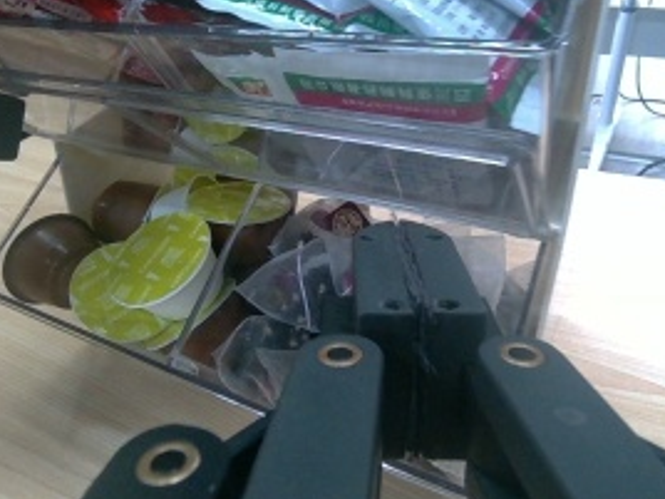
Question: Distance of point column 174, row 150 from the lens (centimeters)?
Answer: About 24.9 cm

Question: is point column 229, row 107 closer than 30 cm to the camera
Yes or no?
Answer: Yes

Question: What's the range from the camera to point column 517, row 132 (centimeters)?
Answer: About 14.5 cm

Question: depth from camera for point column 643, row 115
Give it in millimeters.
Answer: About 1772 mm

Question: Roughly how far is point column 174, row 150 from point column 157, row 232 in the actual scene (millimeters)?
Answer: About 41 mm

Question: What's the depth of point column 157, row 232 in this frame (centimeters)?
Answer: About 26.2 cm

